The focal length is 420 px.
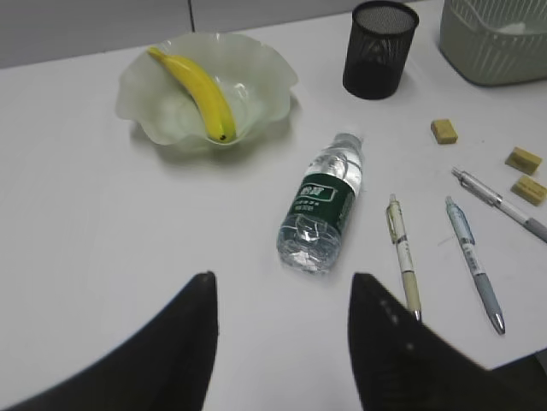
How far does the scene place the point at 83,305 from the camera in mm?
385

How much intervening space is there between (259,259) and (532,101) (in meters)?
0.435

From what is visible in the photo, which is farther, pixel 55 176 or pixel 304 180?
pixel 55 176

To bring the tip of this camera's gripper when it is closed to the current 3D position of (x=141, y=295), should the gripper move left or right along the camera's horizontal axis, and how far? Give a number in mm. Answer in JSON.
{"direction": "left", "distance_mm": 125}

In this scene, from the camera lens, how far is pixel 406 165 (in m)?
0.496

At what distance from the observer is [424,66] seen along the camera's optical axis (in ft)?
2.038

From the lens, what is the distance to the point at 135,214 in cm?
44.8

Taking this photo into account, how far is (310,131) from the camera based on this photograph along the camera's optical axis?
20.92 inches

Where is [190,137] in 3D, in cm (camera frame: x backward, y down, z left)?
(-45.1, -5.5, 9.0)

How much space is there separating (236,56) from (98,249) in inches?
12.15

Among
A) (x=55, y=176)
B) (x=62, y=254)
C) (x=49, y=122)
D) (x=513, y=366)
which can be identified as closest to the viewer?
(x=513, y=366)

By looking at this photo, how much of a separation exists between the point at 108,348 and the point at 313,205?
0.710ft

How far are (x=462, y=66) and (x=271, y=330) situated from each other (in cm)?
45.6

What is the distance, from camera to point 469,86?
1.934ft

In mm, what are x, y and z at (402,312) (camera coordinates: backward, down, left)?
(-94, 27, -29)

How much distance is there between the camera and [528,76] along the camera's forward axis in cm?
57.2

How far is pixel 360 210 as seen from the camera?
0.454 m

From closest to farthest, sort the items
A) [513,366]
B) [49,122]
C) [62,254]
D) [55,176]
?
[513,366] < [62,254] < [55,176] < [49,122]

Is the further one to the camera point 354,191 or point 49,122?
point 49,122

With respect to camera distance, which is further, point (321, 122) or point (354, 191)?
point (321, 122)

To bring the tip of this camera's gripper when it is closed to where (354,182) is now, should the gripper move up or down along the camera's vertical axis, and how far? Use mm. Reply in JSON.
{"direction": "up", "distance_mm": 38}

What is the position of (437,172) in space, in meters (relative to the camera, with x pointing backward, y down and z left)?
(-0.489, -0.019, -0.189)

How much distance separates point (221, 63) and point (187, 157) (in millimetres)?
157

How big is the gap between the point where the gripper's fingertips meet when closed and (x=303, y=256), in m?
0.270

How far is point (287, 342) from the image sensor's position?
364 millimetres

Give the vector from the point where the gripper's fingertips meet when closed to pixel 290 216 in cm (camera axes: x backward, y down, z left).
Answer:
(-27.3, -0.6, -1.3)

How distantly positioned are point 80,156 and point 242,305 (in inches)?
10.74
